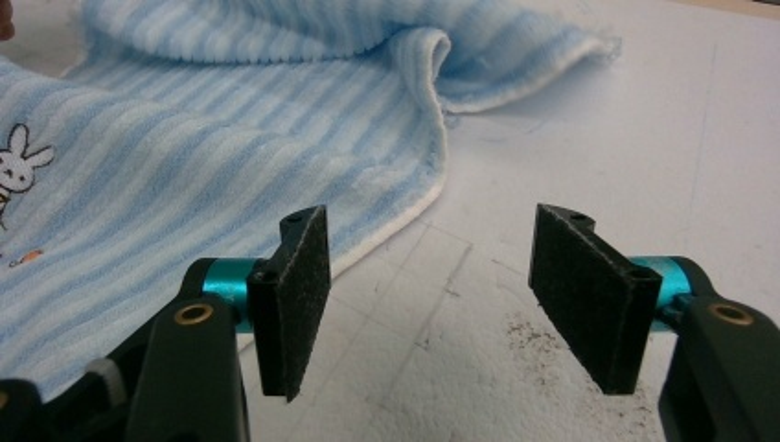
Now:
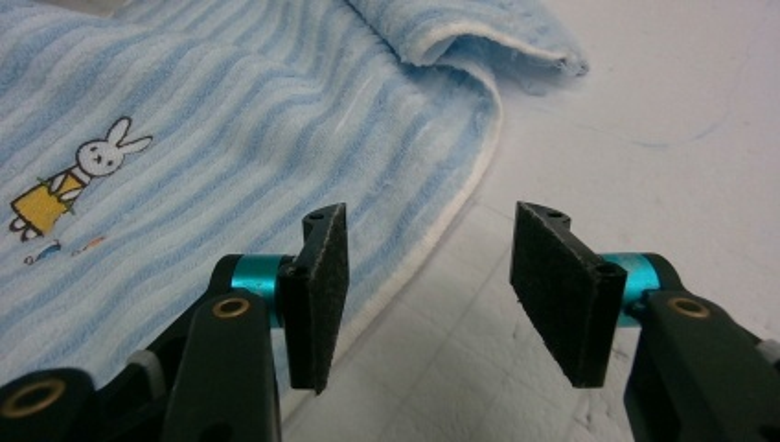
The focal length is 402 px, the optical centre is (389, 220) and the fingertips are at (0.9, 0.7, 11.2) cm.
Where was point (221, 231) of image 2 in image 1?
[141, 253]
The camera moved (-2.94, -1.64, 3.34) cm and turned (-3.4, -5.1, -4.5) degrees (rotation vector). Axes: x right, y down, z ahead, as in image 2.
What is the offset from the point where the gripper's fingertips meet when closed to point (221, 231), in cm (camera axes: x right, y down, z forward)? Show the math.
In image 1: (141, 253)
Lens distortion: small
Corrected for the turn = (141, 253) rotated by (3.4, 5.1, 4.5) degrees = (187, 211)
Parallax in x = 187 - 221 = -34 px
Pixels from centre = 187 - 389 = -202 px
Depth = (focal length × move right - pixels from centre × move ahead) / parallax = (402 × (-2.94) - (-202) × 3.34) / (-34) = (-1181.88 - (-674.68)) / (-34) = -507.2 / (-34) = 14.9 cm
Right of the camera = (x - centre x) × depth / focal length = (221 - 389) × 14.9 / 402 = -6.2 cm
Down from the camera = (y - centre y) × depth / focal length = (231 - 220) × 14.9 / 402 = 0.4 cm
From the fingertips = (right, down, depth) - fingertips = (-6.2, 0.4, 14.9) - (0.9, 0.7, 11.2) = (-7.1, -0.3, 3.7) cm
Between the fingers? no
